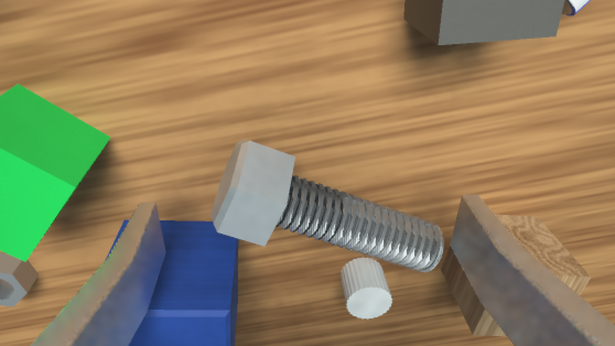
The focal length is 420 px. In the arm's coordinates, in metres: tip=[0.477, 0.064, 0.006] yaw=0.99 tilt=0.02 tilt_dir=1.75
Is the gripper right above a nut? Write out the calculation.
Nut: at (9, 272)
Going straight down, the gripper lands at: (308, 214)
Offset right in the picture ≈ -0.118 m
Offset up in the picture ≈ -0.034 m
Picture right, in the arm's axes = (cos(yaw), sin(yaw)) = (cos(0.99), sin(0.99)) = (0.549, 0.836)
Picture up, in the arm's axes = (-sin(yaw), cos(yaw)) = (-0.836, 0.549)
Move = offset right * picture right + offset up * picture up = -0.118 * (0.549, 0.836) + (-0.034) * (-0.836, 0.549) = (-0.036, -0.117) m
Goal = tip + move = (0.477, 0.064) + (-0.036, -0.117) = (0.441, -0.053) m
Length of the move = sqrt((-0.036)^2 + (-0.117)^2) = 0.122 m
Lined up (within 0.02 m)? 0.122 >= 0.02, so no
